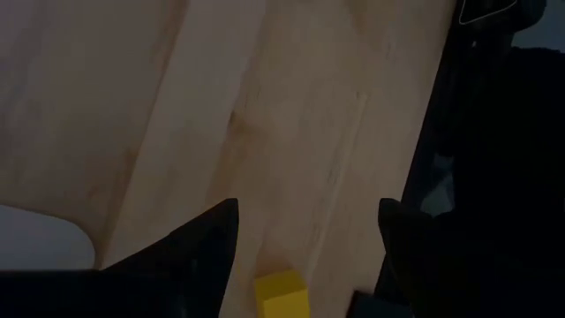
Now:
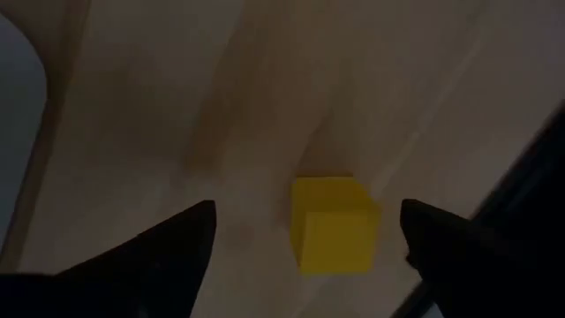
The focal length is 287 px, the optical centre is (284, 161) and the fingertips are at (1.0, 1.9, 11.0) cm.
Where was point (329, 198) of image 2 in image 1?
[276, 288]
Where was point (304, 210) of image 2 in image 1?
[261, 300]
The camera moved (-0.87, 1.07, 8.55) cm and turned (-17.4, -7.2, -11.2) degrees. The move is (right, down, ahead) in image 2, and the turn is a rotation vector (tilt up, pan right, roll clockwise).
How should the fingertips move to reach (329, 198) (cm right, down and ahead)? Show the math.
Match in image 1: (276, 288)
Lens distortion: small
With the camera's turn undone = (276, 288) rotated by (17.4, 7.2, 11.2) degrees = (297, 194)
Parallax in x = 297 - 329 = -32 px
Pixels from centre = 297 - 284 = 13 px
Depth = (focal length · move right - pixels from centre · move ahead) / parallax = (287 · (-0.87) - 13 · 8.55) / (-32) = (-249.69 - 111.15) / (-32) = -360.84 / (-32) = 11.3 cm
Right of the camera = (x - centre x) · depth / focal length = (329 - 284) · 11.3 / 287 = 1.8 cm
Down from the camera = (y - centre y) · depth / focal length = (198 - 161) · 11.3 / 287 = 1.5 cm
From the fingertips = (right, down, depth) - fingertips = (1.8, 1.5, 11.3) - (1.0, 1.9, 11.0) = (0.8, -0.4, 0.3) cm
Between the fingers? yes
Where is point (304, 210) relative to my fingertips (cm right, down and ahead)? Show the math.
Match in image 1: (261, 300)
Lens distortion: small
With the camera's turn undone = (261, 300) rotated by (17.4, 7.2, 11.2) degrees = (282, 201)
Parallax in x = 282 - 304 = -22 px
Pixels from centre = 282 - 284 = -2 px
Depth = (focal length · move right - pixels from centre · move ahead) / parallax = (287 · (-0.87) - (-2) · 8.55) / (-22) = (-249.69 - (-17.1)) / (-22) = -232.59 / (-22) = 10.6 cm
Right of the camera = (x - centre x) · depth / focal length = (304 - 284) · 10.6 / 287 = 0.7 cm
Down from the camera = (y - centre y) · depth / focal length = (210 - 161) · 10.6 / 287 = 1.8 cm
From the fingertips = (right, down, depth) - fingertips = (0.7, 1.8, 10.6) - (1.0, 1.9, 11.0) = (-0.3, -0.1, -0.4) cm
Between the fingers? yes
